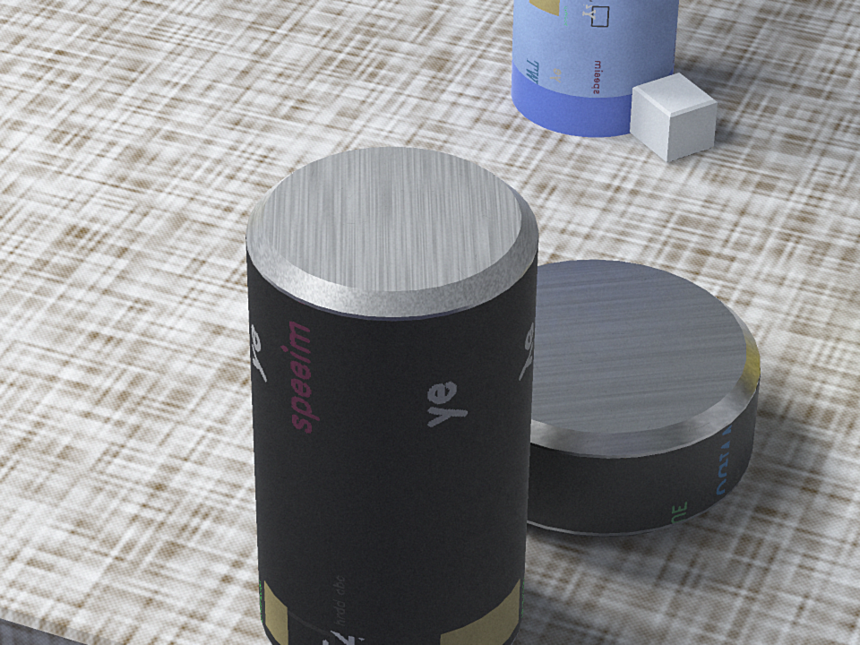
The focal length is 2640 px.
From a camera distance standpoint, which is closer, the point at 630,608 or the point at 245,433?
the point at 630,608

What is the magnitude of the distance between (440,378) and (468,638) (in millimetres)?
82

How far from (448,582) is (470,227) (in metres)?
0.09

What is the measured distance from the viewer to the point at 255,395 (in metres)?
0.61

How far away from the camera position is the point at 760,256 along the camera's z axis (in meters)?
0.80

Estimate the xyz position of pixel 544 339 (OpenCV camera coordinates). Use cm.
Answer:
(3.0, 0.4, 70.2)

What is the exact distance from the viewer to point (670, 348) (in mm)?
699

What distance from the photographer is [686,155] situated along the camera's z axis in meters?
0.84

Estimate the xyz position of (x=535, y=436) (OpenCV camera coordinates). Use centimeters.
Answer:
(2.7, 2.9, 67.3)

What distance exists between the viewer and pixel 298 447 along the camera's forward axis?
1.966 feet

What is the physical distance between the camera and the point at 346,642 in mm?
627

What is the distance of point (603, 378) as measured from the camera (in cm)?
68.8

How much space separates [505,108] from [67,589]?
0.26 m

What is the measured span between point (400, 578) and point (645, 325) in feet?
0.42

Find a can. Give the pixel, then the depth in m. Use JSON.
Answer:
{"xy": [391, 399], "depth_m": 0.582}

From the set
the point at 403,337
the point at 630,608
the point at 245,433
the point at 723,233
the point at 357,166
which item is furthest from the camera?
the point at 723,233

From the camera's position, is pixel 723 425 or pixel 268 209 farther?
pixel 723 425

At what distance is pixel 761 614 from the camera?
0.67m
